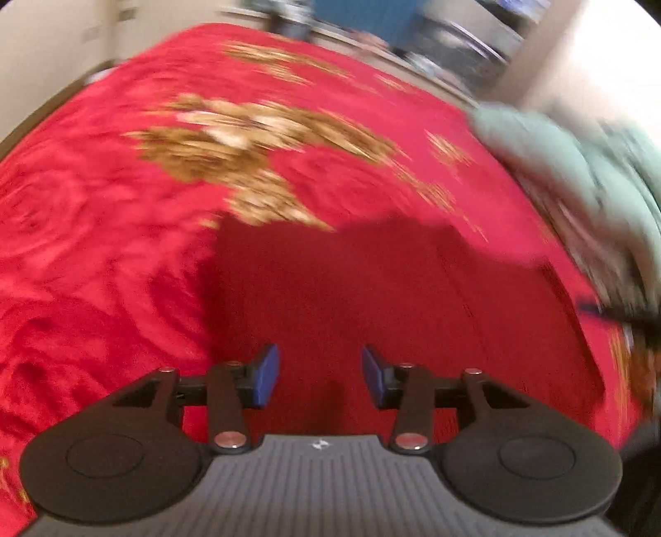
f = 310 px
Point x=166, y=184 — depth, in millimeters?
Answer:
Approximately 309 mm.
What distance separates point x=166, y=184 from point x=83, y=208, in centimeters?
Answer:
I get 10.2 cm.
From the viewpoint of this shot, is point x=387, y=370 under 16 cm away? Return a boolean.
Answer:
true
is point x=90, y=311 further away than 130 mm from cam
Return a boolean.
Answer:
true
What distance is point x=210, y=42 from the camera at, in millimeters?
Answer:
Around 735 mm.
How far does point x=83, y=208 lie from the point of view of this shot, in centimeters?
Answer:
It's 24.4 cm away.
